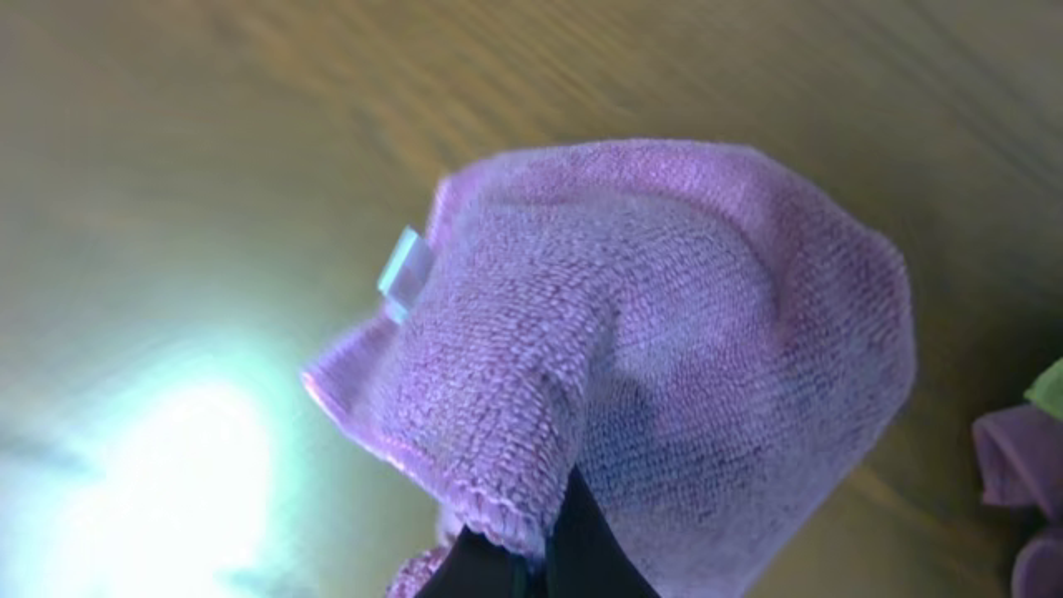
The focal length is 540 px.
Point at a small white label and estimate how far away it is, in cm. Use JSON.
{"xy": [401, 274], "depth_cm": 24.3}
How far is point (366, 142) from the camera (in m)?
0.256
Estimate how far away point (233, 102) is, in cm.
25.3
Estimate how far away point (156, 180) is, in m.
0.248
